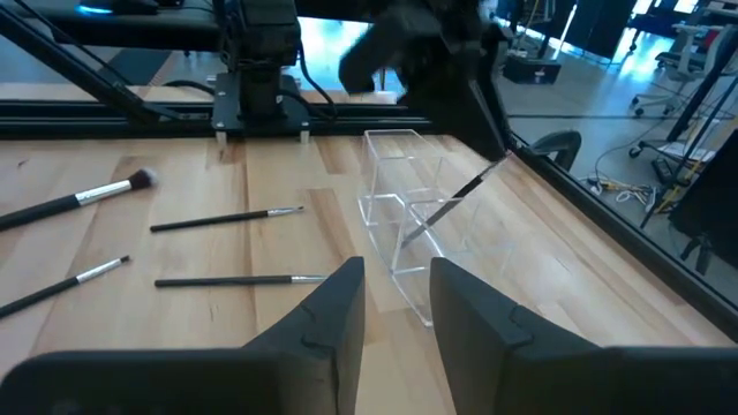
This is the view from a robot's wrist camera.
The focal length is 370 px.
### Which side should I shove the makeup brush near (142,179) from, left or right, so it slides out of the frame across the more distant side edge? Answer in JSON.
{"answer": "left"}

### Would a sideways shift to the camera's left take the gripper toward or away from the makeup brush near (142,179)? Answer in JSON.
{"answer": "toward"}

